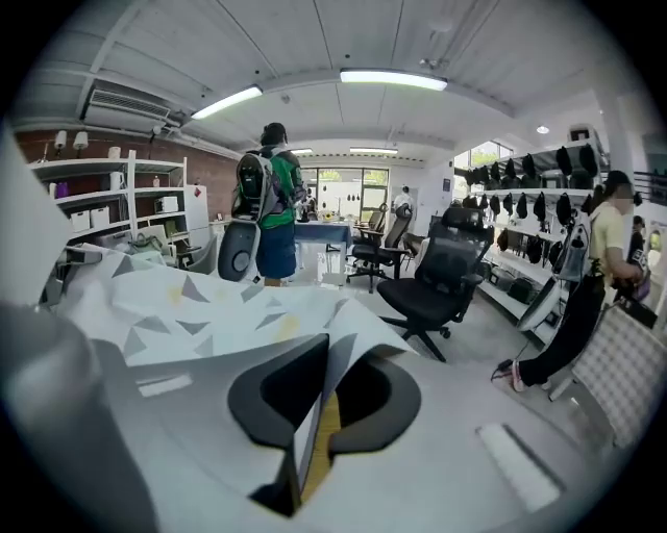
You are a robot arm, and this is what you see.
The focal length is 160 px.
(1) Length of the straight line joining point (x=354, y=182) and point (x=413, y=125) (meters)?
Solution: roughly 2.70 m
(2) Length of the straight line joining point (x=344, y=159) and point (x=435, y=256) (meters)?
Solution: roughly 4.91 m
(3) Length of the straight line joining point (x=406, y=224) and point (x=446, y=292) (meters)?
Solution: roughly 0.97 m
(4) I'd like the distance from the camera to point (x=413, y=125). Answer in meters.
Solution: roughly 2.47 m
